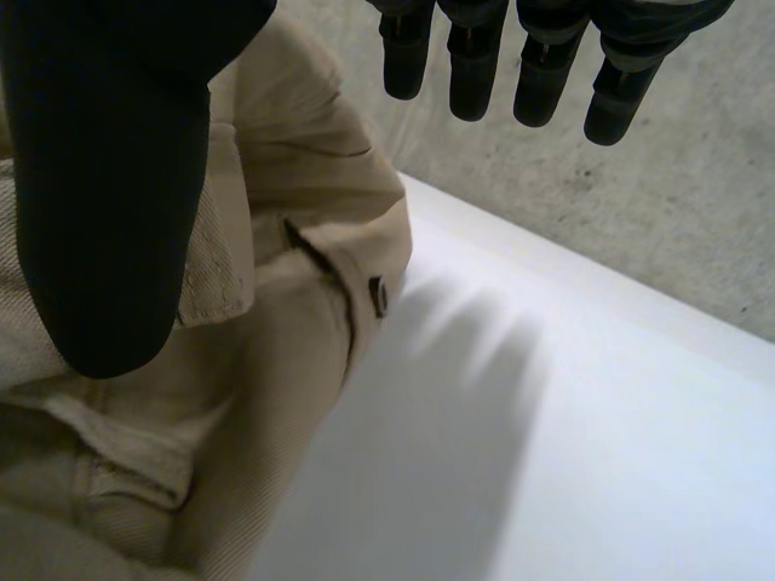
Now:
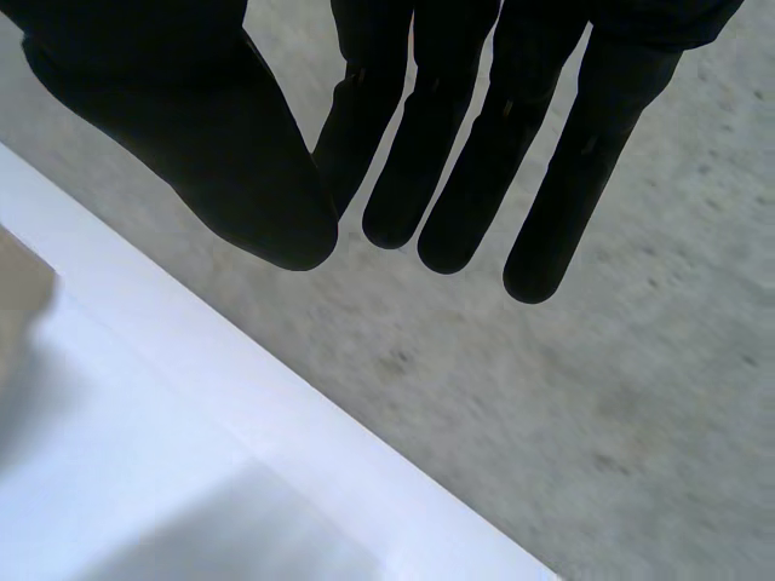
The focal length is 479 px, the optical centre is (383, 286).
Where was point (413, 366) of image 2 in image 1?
[599, 179]
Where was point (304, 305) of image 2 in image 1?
[481, 146]
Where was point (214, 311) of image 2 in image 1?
[398, 171]
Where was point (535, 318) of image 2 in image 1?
[732, 102]
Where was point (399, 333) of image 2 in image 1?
[580, 151]
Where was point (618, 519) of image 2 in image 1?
out of view
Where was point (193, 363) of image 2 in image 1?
[412, 205]
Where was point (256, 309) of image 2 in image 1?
[435, 160]
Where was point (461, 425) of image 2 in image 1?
[657, 225]
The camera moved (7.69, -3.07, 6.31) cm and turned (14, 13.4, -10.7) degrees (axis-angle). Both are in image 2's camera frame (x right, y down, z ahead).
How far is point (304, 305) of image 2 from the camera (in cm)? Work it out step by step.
Match in image 1: (481, 146)
Lens distortion: small
Corrected for the turn = (481, 146) rotated by (-14, -13.4, 10.7) degrees = (378, 277)
Parallax in x = 378 - 304 = 74 px
Pixels from centre = 378 - 383 = -5 px
Depth = (focal length * move right - pixels from centre * move ahead) / parallax = (479 * 7.69 - (-5) * 6.31) / 74 = (3683.51 - (-31.55)) / 74 = 3715.06 / 74 = 50.2 cm
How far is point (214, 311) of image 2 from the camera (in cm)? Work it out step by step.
Match in image 1: (398, 171)
Lens distortion: small
Corrected for the turn = (398, 171) rotated by (-14, -13.4, 10.7) degrees = (296, 283)
Parallax in x = 296 - 214 = 82 px
Pixels from centre = 296 - 383 = -87 px
Depth = (focal length * move right - pixels from centre * move ahead) / parallax = (479 * 7.69 - (-87) * 6.31) / 82 = (3683.51 - (-548.97)) / 82 = 4232.48 / 82 = 51.6 cm
